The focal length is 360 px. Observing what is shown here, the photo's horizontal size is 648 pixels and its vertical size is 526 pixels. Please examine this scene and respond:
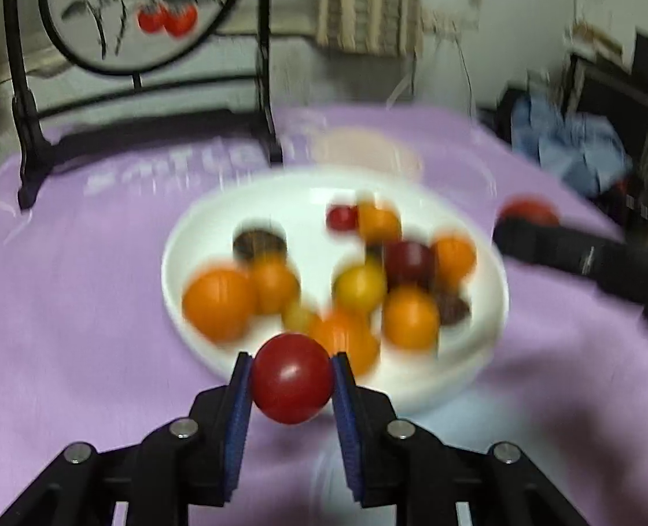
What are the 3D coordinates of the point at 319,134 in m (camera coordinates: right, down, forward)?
(-0.004, -0.191, 0.506)

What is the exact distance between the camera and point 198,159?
1.381 feet

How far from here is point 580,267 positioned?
0.329 feet

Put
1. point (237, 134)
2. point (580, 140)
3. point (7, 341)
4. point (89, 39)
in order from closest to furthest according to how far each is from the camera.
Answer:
point (7, 341) < point (89, 39) < point (237, 134) < point (580, 140)

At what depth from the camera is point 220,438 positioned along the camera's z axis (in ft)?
0.235

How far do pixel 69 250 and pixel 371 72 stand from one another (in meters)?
1.099

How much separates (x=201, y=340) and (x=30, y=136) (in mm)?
423

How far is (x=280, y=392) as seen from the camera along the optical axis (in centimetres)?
10.1

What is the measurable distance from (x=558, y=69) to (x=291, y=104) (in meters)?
1.240

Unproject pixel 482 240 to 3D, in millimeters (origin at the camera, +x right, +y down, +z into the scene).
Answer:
(136, -19, 282)

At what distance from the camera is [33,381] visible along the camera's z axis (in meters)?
0.166

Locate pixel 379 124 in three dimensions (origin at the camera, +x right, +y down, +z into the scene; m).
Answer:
(0.094, -0.228, 0.552)

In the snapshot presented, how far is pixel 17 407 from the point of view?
0.488 feet

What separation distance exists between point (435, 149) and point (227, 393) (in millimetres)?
499

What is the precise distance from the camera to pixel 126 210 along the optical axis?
32.3 cm

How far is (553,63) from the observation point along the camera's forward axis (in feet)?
3.795

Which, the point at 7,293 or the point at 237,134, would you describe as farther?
the point at 237,134

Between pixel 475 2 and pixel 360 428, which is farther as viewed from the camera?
pixel 475 2

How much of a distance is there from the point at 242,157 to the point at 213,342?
310 millimetres

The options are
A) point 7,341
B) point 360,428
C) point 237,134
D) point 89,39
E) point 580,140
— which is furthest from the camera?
point 580,140

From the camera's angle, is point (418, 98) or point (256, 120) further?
point (418, 98)

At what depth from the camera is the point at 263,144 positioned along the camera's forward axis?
0.453 meters

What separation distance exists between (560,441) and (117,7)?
24.11 inches
